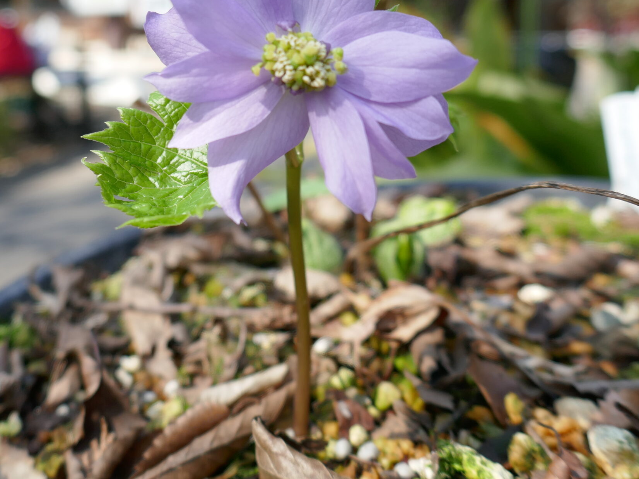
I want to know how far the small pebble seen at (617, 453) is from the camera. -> The depth of the small pebble seen at (617, 453) is 15.8cm.
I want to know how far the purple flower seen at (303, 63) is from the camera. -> The depth of the purple flower seen at (303, 63) is 13.3cm.
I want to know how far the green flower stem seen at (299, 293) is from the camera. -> The depth of the green flower stem seen at (299, 293) is 15.0cm.
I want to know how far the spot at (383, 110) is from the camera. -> The depth of the spot at (383, 110) is 13.3cm.
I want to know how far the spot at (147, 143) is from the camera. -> The depth of the spot at (147, 143) is 15.0cm.
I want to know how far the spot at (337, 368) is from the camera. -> The depth of the spot at (337, 368) is 18.7cm.
